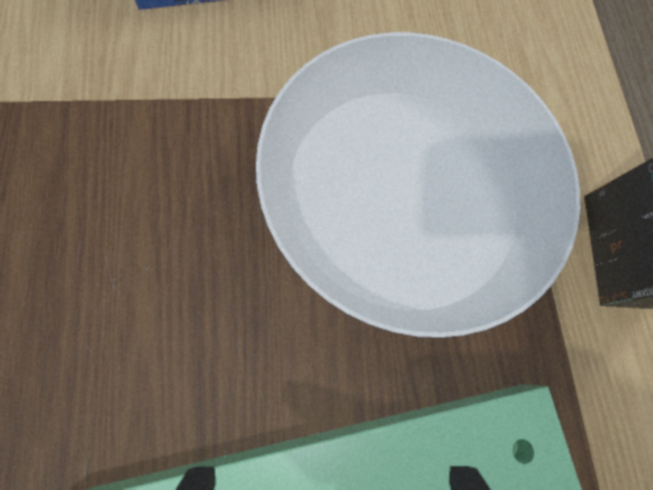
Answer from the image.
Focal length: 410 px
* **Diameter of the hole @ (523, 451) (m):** 0.009
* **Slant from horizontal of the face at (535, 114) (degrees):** 72
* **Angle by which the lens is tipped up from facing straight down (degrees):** 17
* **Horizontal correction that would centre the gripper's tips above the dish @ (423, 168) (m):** 0.118
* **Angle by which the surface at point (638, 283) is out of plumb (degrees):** 0
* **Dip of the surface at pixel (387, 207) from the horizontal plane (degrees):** 0
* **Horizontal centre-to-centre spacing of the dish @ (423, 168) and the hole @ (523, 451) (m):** 0.118
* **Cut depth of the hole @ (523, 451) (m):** 0.012
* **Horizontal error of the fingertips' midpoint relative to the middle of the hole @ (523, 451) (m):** 0.078
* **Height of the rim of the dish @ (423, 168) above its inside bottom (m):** 0.027
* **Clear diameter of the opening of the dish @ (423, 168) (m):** 0.137
